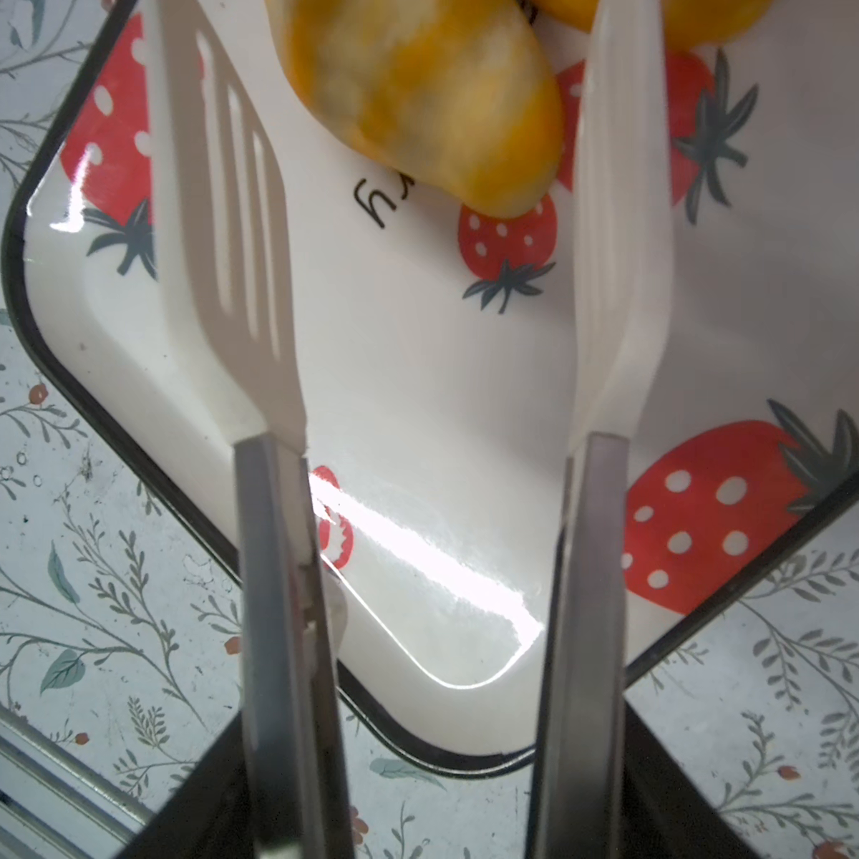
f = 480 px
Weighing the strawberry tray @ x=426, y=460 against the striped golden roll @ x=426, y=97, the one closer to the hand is the strawberry tray.
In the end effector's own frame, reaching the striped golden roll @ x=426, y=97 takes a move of 4 mm left, 102 mm up and 84 mm forward.
